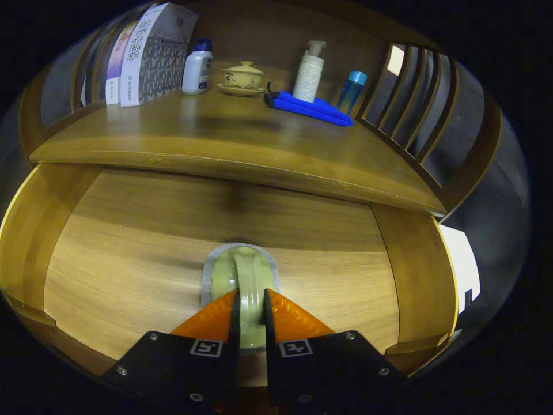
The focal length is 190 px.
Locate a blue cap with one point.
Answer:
(204, 45)

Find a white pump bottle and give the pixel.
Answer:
(309, 72)

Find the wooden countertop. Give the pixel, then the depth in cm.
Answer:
[223,138], 14.0 cm

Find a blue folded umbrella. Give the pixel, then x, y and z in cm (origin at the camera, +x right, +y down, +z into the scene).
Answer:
(307, 108), at (5.3, -17.5, 25.1)

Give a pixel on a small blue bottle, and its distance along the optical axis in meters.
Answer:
(351, 91), 0.273 meters

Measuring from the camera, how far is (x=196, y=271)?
0.160m

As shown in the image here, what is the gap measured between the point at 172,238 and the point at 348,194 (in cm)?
17.6

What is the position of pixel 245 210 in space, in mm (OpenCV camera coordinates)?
(-38, 4, 229)

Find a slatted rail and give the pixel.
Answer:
[420, 109]

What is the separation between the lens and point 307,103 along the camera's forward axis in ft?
0.827

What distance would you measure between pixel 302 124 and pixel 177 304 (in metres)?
0.268

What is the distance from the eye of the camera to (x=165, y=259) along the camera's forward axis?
0.513ft

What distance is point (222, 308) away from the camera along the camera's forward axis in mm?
101

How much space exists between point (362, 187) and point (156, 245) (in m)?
0.205

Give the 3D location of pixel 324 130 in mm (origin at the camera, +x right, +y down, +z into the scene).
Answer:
(67, -117, 227)

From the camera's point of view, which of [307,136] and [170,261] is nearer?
[170,261]

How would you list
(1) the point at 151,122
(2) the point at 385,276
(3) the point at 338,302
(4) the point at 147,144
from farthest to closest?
(2) the point at 385,276, (3) the point at 338,302, (1) the point at 151,122, (4) the point at 147,144

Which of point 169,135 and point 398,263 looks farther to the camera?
point 398,263

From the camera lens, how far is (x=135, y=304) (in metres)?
0.114

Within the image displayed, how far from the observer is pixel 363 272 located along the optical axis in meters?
0.217

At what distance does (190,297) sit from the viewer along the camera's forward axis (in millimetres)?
141

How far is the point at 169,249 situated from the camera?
0.540 feet

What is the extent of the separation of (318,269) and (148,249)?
0.188 m
